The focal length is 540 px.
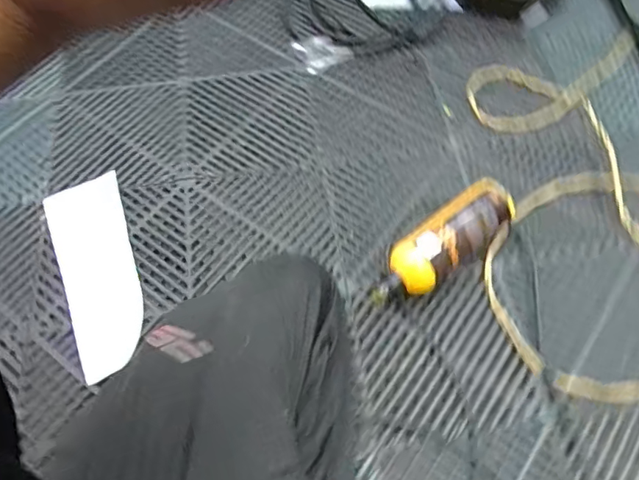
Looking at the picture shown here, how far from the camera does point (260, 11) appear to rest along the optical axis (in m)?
0.94

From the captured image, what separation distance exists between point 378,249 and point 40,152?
51.6cm

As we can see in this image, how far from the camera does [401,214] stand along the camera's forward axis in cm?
75.7

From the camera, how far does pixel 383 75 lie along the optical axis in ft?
2.90

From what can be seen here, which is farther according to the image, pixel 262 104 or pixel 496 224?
pixel 262 104

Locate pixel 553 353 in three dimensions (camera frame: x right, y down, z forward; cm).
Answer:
(27.8, 13.4, 64.3)

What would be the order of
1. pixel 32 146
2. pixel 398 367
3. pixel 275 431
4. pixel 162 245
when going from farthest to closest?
pixel 32 146, pixel 162 245, pixel 398 367, pixel 275 431

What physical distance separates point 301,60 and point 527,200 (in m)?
0.41

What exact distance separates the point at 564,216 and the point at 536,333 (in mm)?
188

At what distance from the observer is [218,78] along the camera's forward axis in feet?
2.96

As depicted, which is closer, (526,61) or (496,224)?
(496,224)

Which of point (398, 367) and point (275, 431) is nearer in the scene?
point (275, 431)

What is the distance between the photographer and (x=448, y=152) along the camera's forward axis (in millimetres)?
816

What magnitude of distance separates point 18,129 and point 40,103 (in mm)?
66

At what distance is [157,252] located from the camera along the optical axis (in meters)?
0.72

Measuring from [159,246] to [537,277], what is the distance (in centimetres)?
49.7

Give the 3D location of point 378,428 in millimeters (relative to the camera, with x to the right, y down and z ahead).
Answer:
(66, 213, 611)

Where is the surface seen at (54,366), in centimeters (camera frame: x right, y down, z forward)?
(-31.8, 15.2, 64.8)

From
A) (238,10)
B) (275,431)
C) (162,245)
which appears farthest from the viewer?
(238,10)

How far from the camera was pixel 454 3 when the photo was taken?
3.116 feet

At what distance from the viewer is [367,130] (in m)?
0.85

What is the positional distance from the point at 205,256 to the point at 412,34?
1.752 ft

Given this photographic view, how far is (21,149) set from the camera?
0.79 m
